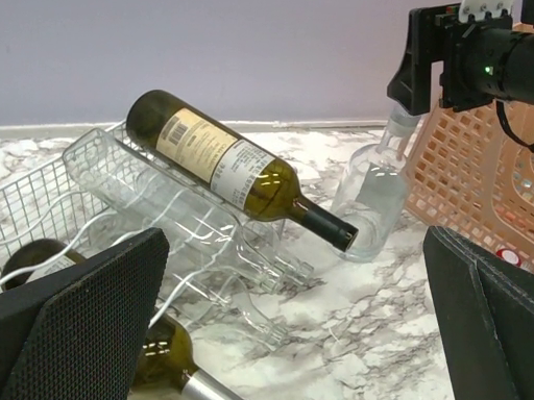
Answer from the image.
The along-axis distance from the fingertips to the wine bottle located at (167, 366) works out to 57 mm.
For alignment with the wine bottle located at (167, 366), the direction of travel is left.
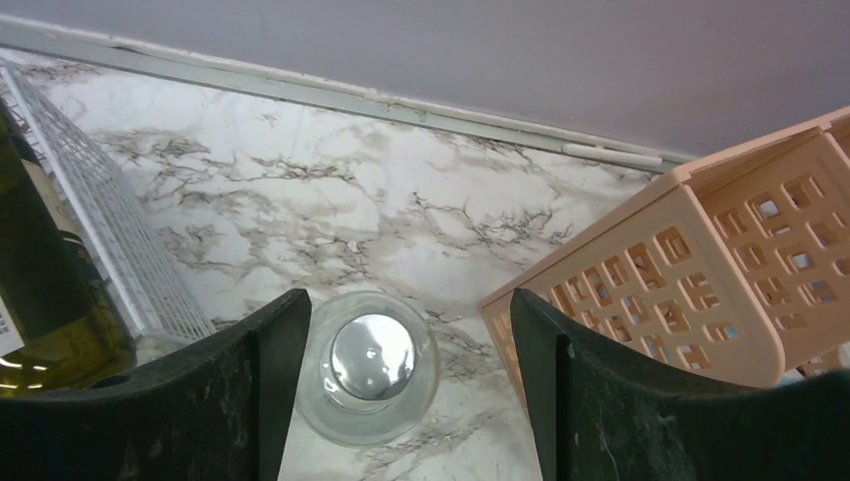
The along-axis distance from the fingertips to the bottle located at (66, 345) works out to 14 mm.
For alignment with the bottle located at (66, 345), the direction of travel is left.
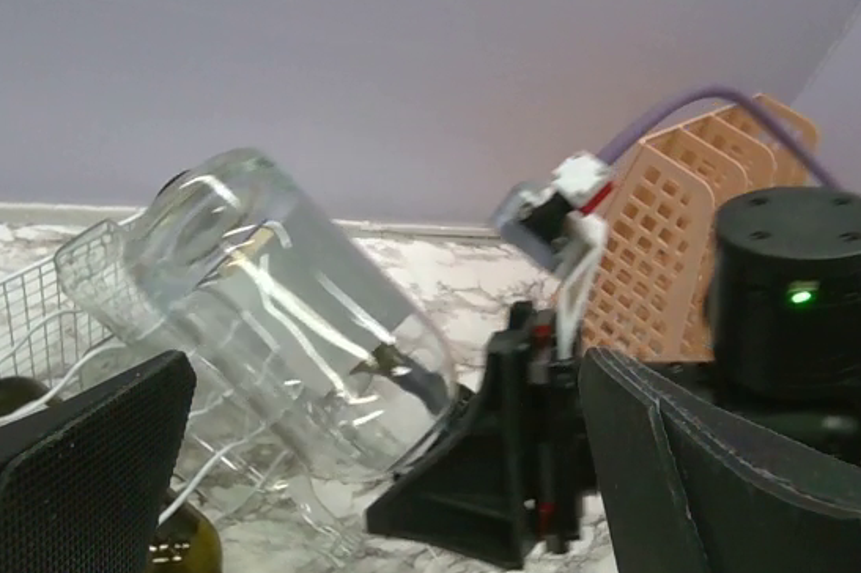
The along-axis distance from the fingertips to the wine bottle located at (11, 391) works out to 167 mm.
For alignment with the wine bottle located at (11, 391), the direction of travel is left.
